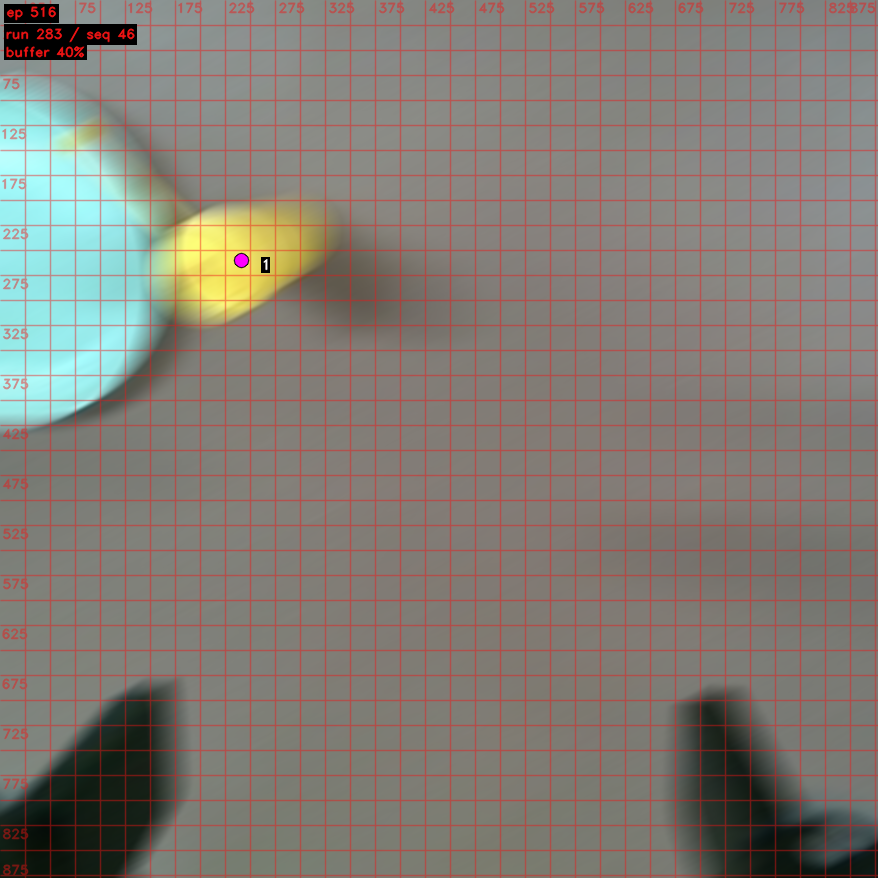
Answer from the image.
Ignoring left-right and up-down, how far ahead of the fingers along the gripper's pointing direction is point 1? Approximately 0.240 m.
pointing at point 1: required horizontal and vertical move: Left: 0.098 m, up: 0.091 m.
